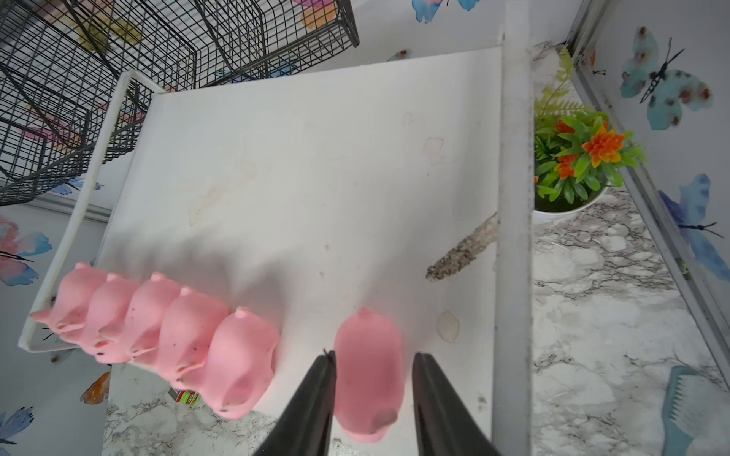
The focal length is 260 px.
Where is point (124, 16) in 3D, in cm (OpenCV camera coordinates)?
(-31.1, -25.2, 32.7)

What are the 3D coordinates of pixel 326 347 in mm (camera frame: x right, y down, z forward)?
(-21, 57, 130)

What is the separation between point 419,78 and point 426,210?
0.08 meters

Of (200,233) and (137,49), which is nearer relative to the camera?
(200,233)

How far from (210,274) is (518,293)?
170mm

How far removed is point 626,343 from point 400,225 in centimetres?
43.2

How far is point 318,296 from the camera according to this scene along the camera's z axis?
0.14m

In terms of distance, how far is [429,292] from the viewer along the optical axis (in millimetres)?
122

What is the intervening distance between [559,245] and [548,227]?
3.1cm

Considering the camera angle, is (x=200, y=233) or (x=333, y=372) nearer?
(x=333, y=372)

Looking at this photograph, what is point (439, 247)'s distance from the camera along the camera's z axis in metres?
0.13

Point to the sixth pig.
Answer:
(367,374)

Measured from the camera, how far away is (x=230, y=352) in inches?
4.64

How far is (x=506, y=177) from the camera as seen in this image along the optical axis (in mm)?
100

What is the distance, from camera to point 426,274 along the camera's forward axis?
0.12 m

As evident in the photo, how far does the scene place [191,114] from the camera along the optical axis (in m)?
0.21

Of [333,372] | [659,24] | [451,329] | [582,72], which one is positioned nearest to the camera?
[333,372]

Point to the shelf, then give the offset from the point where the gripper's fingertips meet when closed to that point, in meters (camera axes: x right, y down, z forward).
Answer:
(315,177), offset (-0.032, -0.079, 0.062)

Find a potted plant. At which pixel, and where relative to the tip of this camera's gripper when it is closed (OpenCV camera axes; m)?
[572, 157], offset (0.219, -0.120, 0.177)

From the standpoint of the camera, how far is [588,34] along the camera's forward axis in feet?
1.42
